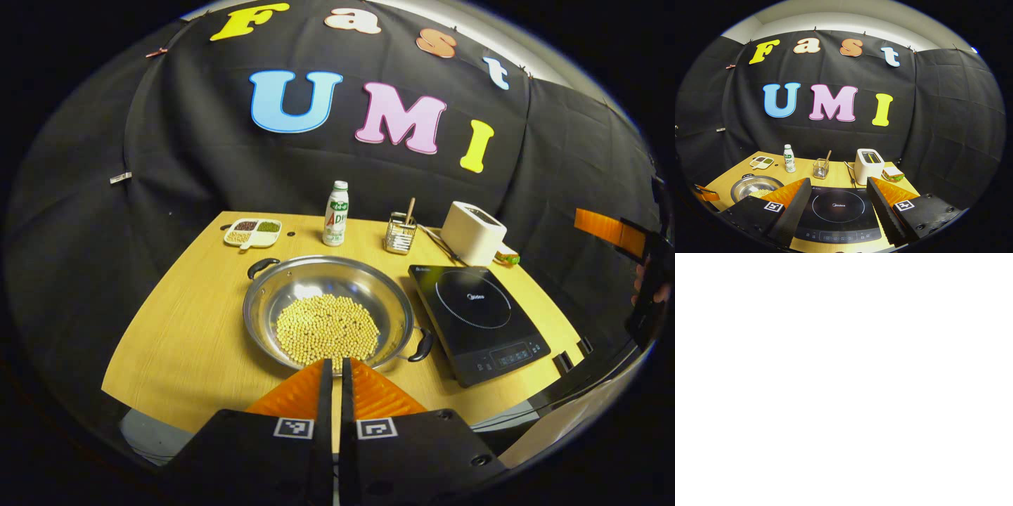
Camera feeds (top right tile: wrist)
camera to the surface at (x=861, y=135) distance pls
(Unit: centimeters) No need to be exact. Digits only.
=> 98
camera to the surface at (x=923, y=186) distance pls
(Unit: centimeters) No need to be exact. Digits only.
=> 74
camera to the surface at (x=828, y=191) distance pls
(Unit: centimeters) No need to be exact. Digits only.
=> 42
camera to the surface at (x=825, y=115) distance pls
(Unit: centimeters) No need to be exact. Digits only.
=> 91
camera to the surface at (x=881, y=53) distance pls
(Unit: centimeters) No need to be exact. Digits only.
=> 88
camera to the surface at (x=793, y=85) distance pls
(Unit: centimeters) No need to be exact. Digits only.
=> 81
